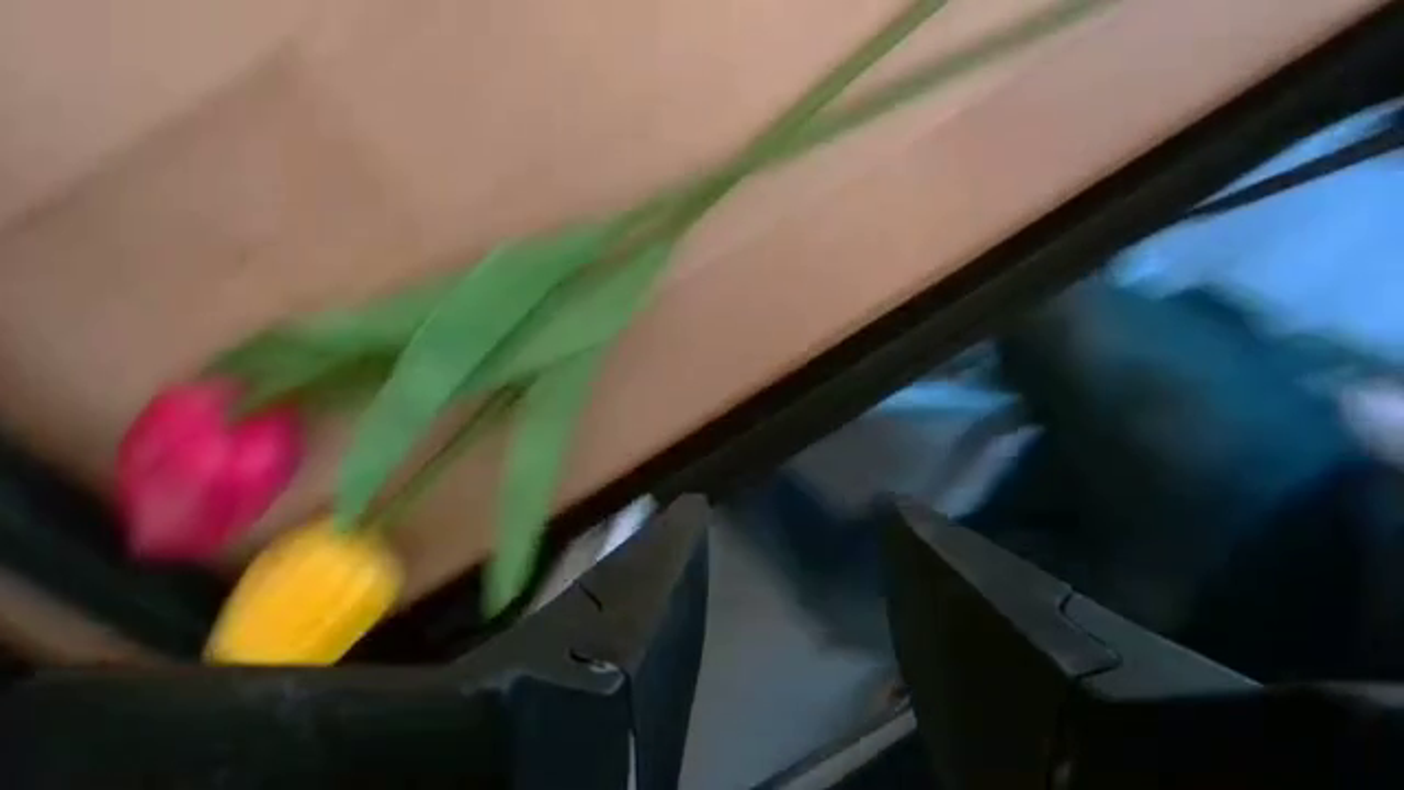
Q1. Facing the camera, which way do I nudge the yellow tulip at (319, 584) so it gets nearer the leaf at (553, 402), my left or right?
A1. Left.

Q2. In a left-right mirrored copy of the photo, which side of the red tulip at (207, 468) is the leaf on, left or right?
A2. Left.

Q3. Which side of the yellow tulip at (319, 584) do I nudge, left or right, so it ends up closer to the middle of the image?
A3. Left.

